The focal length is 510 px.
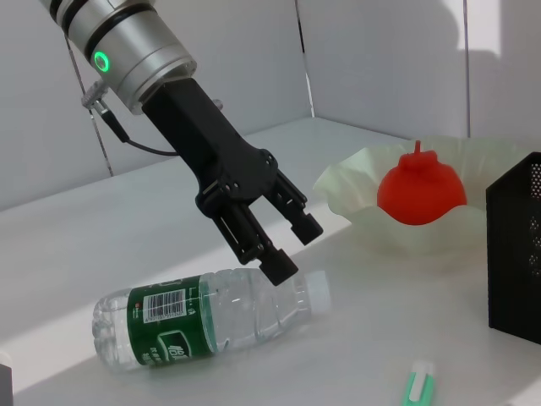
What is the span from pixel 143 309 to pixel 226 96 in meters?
0.643

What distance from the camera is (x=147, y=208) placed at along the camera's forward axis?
28.47 inches

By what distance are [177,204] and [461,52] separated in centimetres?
42.0

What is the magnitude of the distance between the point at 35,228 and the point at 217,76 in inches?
16.06

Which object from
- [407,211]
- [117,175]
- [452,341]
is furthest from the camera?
[117,175]

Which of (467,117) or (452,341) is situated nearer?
(452,341)

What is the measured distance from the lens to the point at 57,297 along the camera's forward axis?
533mm

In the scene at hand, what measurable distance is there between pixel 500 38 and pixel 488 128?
112mm

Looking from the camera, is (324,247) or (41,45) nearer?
(324,247)

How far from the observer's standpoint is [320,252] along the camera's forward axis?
1.677 ft

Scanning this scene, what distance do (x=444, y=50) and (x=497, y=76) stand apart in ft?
0.291

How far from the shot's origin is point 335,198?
520mm

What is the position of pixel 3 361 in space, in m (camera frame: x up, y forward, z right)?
(-0.135, 0.444, -0.234)

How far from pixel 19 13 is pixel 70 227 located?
348 mm

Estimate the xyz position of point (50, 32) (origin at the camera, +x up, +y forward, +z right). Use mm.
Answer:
(270, 811, -354)

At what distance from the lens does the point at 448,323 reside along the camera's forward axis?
1.231 ft

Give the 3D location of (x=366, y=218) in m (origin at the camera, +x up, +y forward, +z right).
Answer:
(-0.013, 0.450, 0.079)

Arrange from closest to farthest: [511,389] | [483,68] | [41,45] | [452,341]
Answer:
[511,389], [452,341], [483,68], [41,45]

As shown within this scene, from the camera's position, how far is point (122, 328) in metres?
0.368

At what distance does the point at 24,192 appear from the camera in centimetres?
86.5

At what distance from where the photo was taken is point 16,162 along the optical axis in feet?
2.777

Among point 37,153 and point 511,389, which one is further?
point 37,153

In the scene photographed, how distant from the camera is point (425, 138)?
0.603 meters
